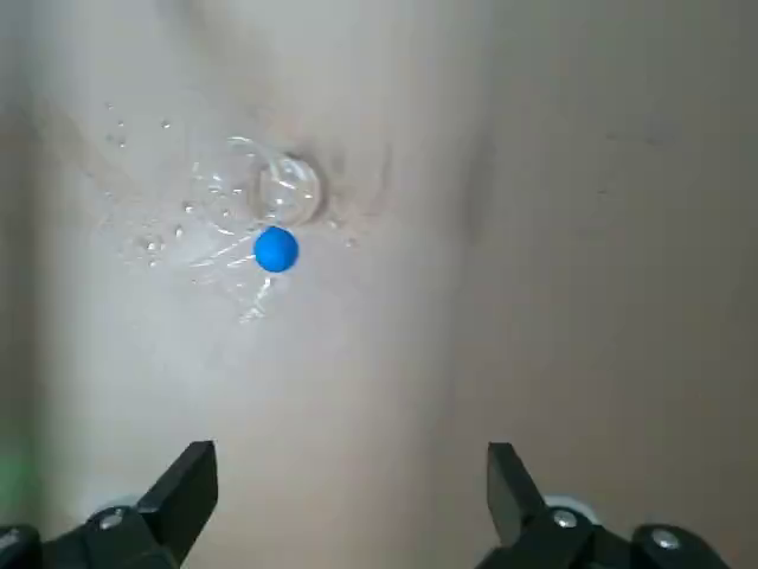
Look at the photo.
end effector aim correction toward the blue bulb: 2.8 inches left and 2.4 inches up
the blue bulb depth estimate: 13.4 inches
